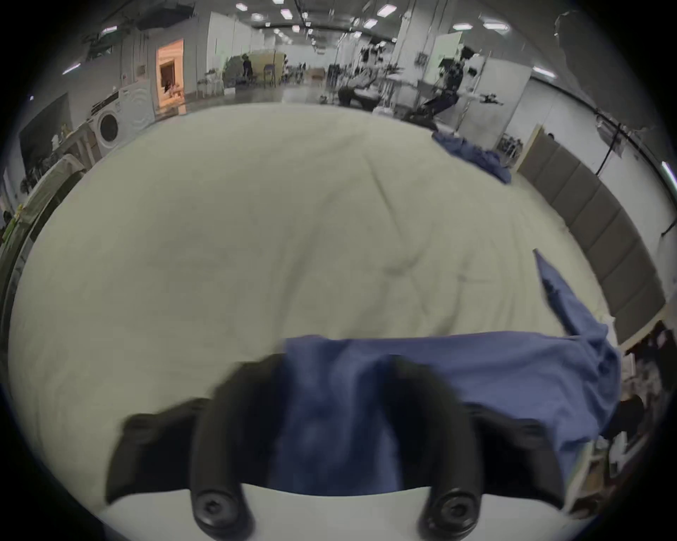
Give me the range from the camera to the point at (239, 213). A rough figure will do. Estimated at 16 cm.
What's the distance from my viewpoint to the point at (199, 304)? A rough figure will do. That's 11 cm.
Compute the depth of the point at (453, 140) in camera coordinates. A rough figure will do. 48 cm from the camera.
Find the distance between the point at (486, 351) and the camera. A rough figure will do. 14 cm from the camera.
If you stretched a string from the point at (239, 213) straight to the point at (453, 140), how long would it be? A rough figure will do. About 67 cm apart.
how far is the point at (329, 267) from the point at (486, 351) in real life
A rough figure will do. Close to 15 cm.
